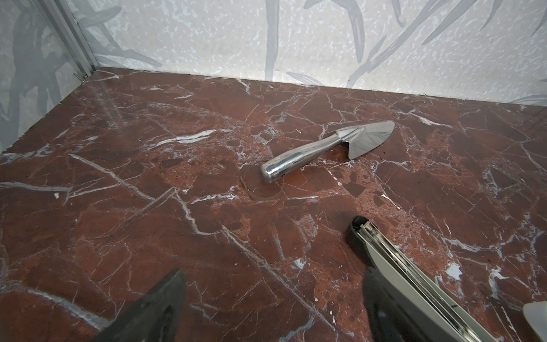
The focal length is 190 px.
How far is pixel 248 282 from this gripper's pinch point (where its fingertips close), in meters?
0.106

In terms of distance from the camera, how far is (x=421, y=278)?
17.9 centimetres

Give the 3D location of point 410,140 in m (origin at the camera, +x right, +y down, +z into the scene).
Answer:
(0.251, -0.050, 0.349)

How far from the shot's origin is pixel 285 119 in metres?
0.348

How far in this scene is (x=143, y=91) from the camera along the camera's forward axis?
0.357m

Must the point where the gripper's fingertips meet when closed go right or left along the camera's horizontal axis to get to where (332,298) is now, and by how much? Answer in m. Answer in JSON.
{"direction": "right", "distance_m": 0.058}

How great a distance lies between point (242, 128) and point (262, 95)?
0.108 meters

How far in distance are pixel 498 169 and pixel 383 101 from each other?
0.223 m

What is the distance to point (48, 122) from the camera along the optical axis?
28.4 cm

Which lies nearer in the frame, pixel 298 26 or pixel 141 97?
pixel 141 97

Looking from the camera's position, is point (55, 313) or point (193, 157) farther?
point (193, 157)

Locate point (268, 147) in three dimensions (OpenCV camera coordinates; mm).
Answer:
(-6, -33, 299)

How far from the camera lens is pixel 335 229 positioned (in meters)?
0.228

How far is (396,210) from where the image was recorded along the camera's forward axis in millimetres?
253

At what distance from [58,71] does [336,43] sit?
555 millimetres

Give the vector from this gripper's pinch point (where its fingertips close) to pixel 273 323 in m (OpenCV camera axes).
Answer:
(0.001, 0.074, 0.073)

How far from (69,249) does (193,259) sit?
4.64 inches

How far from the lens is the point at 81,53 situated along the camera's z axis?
385 millimetres

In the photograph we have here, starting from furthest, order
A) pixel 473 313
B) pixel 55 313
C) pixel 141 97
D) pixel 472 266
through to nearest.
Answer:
1. pixel 141 97
2. pixel 472 266
3. pixel 473 313
4. pixel 55 313

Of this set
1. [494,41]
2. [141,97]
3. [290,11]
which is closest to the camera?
[141,97]

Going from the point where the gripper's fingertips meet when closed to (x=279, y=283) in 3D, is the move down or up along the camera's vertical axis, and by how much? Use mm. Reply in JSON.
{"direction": "down", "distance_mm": 52}

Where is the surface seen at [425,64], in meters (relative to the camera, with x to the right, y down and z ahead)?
(0.363, -0.234, 0.456)

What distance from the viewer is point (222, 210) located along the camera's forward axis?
227mm

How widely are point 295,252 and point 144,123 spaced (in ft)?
0.955

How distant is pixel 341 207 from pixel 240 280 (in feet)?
0.475

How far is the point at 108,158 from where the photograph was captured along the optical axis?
256 millimetres
